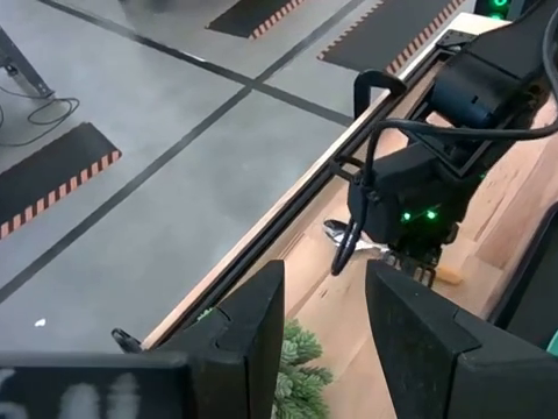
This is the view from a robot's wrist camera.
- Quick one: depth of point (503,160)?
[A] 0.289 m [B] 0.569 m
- [B] 0.569 m
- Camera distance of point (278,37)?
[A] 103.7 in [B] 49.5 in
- [A] 103.7 in
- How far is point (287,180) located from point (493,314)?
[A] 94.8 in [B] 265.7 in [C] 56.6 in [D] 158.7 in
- [C] 56.6 in
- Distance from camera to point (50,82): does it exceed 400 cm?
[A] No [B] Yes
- [A] No
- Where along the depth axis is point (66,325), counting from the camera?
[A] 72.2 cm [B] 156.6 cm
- [B] 156.6 cm
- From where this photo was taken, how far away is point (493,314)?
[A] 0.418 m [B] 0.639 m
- [A] 0.418 m
